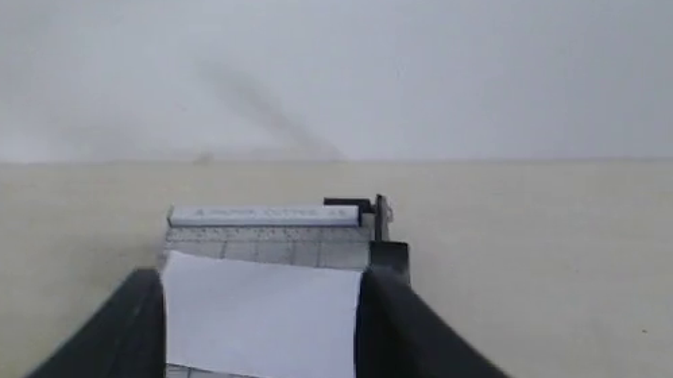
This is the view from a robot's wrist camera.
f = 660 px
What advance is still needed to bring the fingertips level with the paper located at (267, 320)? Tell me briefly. About 0.299 m along the axis.
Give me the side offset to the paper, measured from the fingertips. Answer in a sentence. It comes to 0.007 m to the right.
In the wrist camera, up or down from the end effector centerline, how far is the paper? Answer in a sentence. Shift 0.219 m down to line up.
